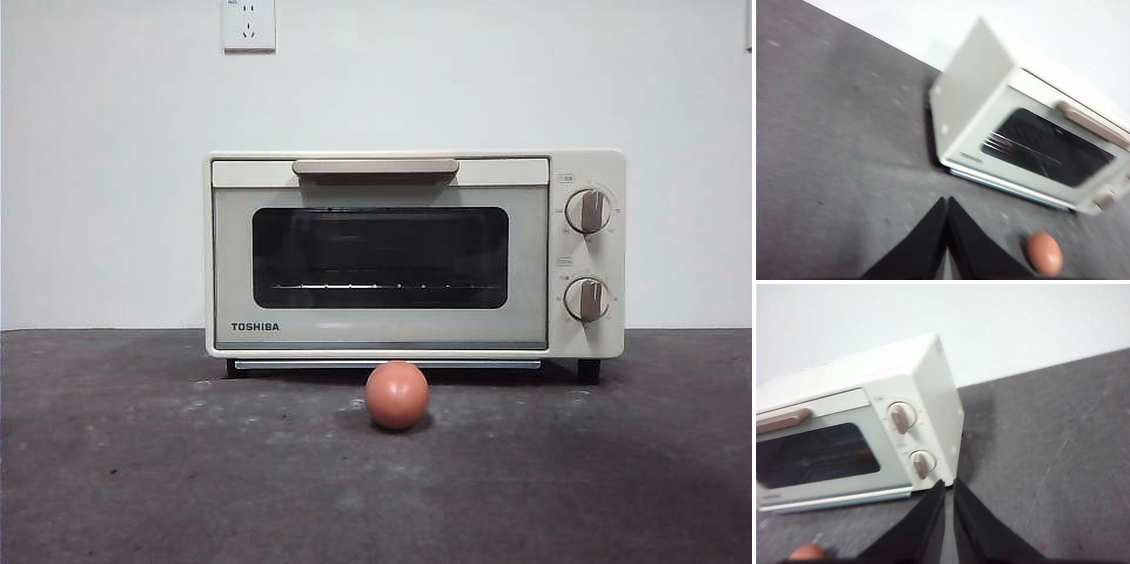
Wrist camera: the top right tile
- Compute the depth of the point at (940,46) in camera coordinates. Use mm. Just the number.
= 715
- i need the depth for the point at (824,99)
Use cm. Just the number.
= 39.5
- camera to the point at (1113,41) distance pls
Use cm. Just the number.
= 75.7
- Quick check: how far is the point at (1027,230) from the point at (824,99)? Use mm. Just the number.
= 376
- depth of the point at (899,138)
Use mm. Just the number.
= 424
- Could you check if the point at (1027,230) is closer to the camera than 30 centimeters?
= no
